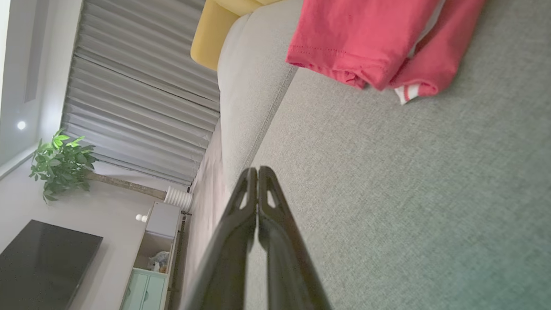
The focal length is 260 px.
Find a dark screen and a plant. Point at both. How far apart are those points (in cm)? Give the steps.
Dark screen: at (29, 271), depth ~ 211.1 cm
Plant: at (61, 163), depth ~ 291.1 cm
Difference across the image ~ 94.3 cm
Depth difference = 291.1 - 211.1 = 80.0 cm
Distance = sqrt(difference across the image**2 + depth difference**2) = sqrt(94.3**2 + 80.0**2) = 123.7 cm
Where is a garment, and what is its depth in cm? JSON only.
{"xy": [375, 13], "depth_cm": 18.0}
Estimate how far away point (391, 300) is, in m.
0.135
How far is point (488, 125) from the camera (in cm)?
11.9
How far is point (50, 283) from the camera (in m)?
2.090
